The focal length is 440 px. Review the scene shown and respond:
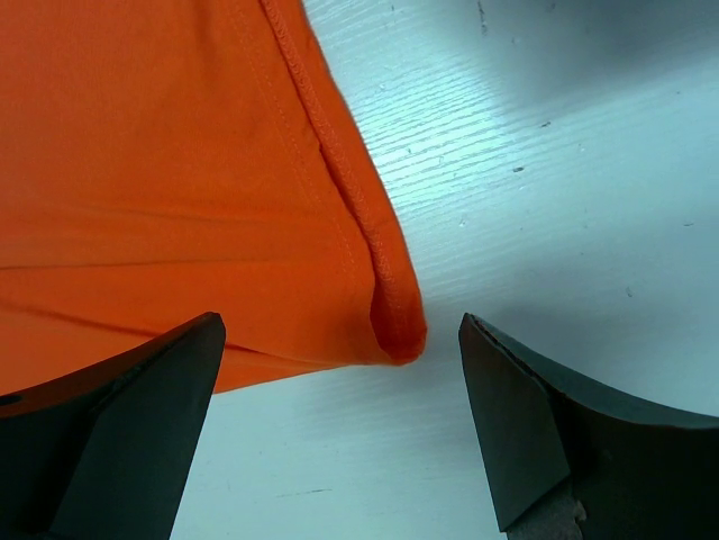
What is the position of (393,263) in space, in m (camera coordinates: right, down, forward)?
(0.017, -0.006, 0.220)

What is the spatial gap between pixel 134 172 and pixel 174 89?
0.177 ft

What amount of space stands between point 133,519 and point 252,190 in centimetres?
17.4

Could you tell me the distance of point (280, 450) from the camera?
260 mm

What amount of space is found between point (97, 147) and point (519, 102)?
238 millimetres

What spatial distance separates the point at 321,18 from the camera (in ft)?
0.700

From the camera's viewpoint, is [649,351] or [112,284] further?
[112,284]

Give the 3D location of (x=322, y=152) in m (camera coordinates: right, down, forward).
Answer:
(-0.019, -0.063, 0.224)

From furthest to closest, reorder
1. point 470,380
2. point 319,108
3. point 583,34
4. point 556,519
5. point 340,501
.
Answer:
1. point 340,501
2. point 319,108
3. point 583,34
4. point 470,380
5. point 556,519

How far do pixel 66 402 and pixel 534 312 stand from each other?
0.614 ft

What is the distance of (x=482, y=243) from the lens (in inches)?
8.21

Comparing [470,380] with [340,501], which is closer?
[470,380]

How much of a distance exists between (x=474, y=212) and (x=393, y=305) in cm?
6.0

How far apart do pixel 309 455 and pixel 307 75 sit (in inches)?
8.14

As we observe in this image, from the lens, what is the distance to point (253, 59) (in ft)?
0.739

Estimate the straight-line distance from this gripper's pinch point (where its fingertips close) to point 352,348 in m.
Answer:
0.085

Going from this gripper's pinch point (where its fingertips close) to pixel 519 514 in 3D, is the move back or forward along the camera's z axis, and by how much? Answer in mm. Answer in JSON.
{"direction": "back", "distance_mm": 52}

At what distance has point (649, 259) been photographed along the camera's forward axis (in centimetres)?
19.0

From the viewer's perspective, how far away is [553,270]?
0.202 meters

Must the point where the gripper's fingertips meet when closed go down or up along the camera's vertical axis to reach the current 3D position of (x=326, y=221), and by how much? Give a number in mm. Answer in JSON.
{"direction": "up", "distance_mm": 45}

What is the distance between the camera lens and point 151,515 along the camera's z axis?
3.92 inches

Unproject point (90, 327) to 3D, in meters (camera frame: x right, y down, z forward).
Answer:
(-0.174, 0.033, 0.282)

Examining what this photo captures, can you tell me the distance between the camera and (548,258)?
20.1cm

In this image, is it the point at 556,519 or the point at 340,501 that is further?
the point at 340,501

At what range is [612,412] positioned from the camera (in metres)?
0.071

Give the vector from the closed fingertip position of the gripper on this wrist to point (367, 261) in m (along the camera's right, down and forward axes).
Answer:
(0.010, -0.024, 0.073)

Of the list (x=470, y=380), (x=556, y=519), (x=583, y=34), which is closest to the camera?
(x=556, y=519)
